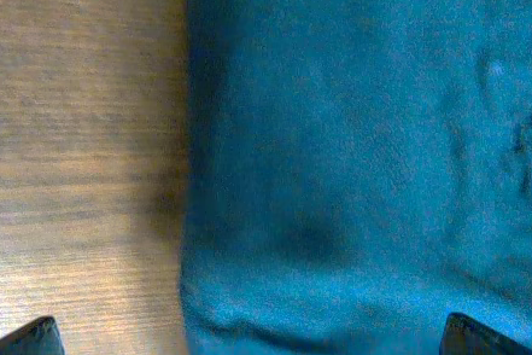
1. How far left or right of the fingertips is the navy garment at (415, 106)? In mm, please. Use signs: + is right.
64
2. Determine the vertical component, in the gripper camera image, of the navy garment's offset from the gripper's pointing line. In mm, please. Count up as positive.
37
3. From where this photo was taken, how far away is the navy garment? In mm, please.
153
